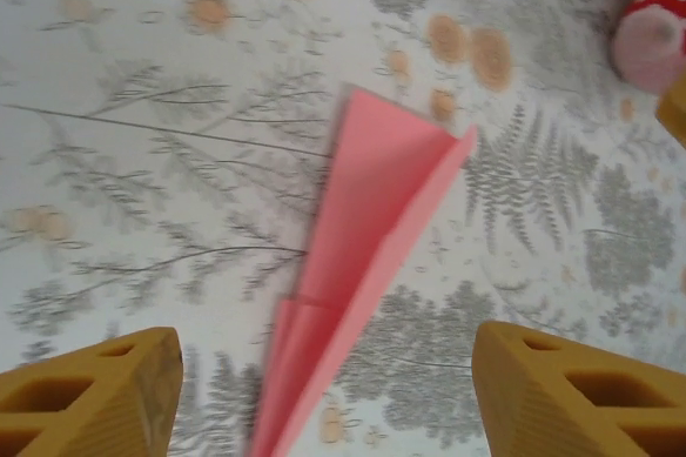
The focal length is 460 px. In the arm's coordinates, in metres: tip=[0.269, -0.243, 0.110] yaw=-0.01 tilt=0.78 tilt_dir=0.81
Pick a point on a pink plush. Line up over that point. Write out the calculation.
Pink plush: at (661, 24)
Going straight down, the gripper lands at: (180, 289)
Gap right in the image ~ 0.322 m
Gap up in the image ~ 0.159 m
Image right, in the arm's axes = (cos(yaw), sin(yaw)) = (cos(-0.01), sin(-0.01)) = (1.000, -0.010)
Image up, in the arm's axes = (-sin(yaw), cos(yaw)) = (0.010, 1.000)
Move = gap right * image right + gap up * image up = 0.322 * (1.000, -0.010) + 0.159 * (0.010, 1.000) = (0.324, 0.156) m
Target = tip + move = (0.269, -0.243) + (0.324, 0.156) = (0.593, -0.087) m
Length of the move = sqrt(0.324**2 + 0.156**2) = 0.360 m
Lined up before moving (within 0.02 m)? 0.360 >= 0.02, so no
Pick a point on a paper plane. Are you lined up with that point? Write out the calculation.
Paper plane: at (371, 234)
Going straight down, the gripper lands at: (180, 289)
Gap right in the image ~ 0.091 m
Gap up in the image ~ 0.019 m
Image right, in the arm's axes = (cos(yaw), sin(yaw)) = (cos(-0.01), sin(-0.01)) = (1.000, -0.010)
Image up, in the arm's axes = (-sin(yaw), cos(yaw)) = (0.010, 1.000)
Move = gap right * image right + gap up * image up = 0.091 * (1.000, -0.010) + 0.019 * (0.010, 1.000) = (0.091, 0.018) m
Target = tip + move = (0.269, -0.243) + (0.091, 0.018) = (0.360, -0.225) m
Length of the move = sqrt(0.091**2 + 0.018**2) = 0.093 m
Lined up (within 0.02 m)? 0.093 >= 0.02, so no
